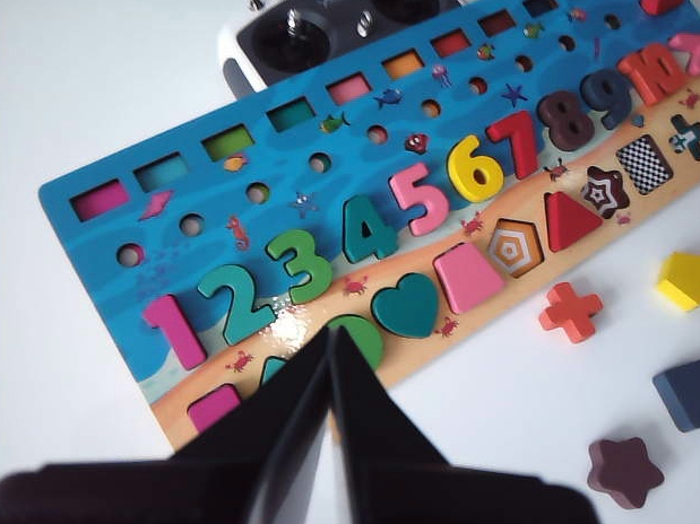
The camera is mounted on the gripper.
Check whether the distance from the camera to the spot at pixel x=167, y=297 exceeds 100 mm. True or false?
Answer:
True.
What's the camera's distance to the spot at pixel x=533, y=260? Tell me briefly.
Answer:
About 300 mm from the camera.
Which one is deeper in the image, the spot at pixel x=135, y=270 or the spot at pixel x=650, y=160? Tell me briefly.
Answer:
The spot at pixel x=650, y=160, by depth.
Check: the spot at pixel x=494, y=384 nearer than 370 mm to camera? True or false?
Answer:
True.
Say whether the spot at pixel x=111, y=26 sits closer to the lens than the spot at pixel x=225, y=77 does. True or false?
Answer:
False.
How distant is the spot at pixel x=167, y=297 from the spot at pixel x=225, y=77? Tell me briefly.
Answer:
162 mm or so.
